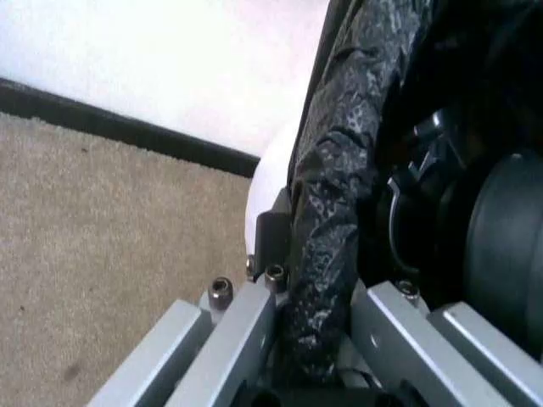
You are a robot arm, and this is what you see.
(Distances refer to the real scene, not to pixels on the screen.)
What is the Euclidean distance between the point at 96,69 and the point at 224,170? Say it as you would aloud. two hundred eighty-three millimetres
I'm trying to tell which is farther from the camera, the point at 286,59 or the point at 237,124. the point at 237,124
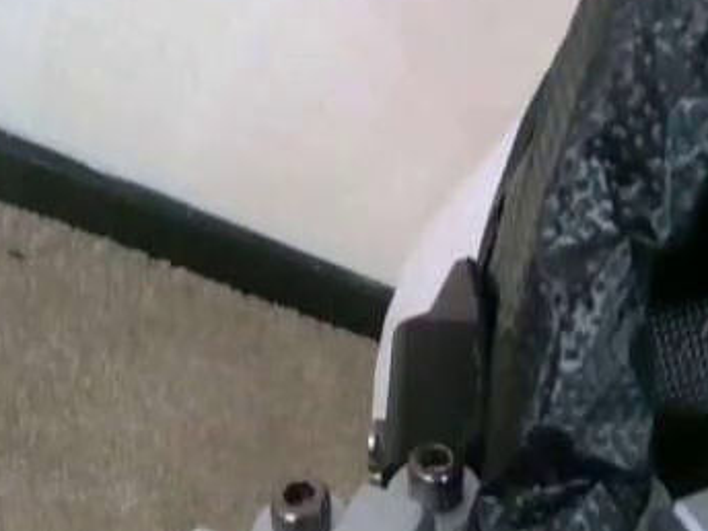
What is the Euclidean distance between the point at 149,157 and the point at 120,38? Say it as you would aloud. seventy-nine millimetres
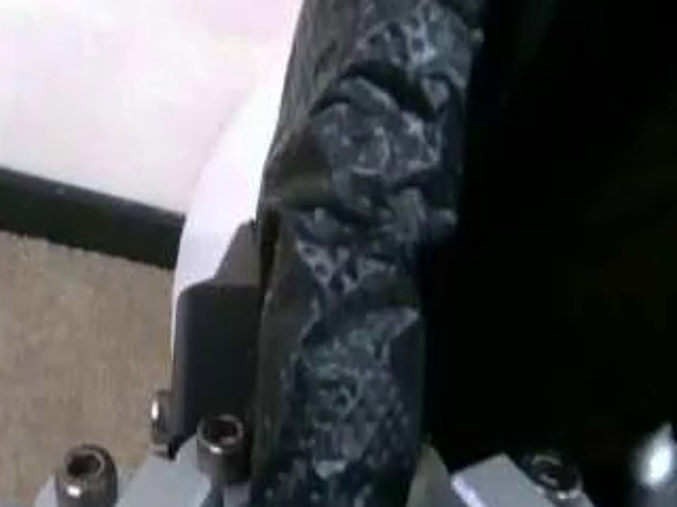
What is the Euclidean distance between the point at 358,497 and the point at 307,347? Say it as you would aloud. fifteen millimetres
